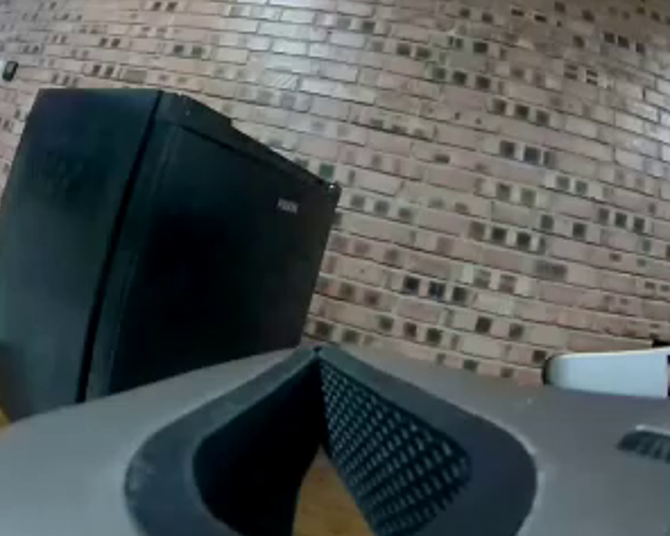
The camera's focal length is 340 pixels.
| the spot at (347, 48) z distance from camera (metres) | 0.90 |
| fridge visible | yes |
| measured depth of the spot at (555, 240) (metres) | 0.90 |
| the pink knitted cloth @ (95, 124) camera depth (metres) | not in this picture |
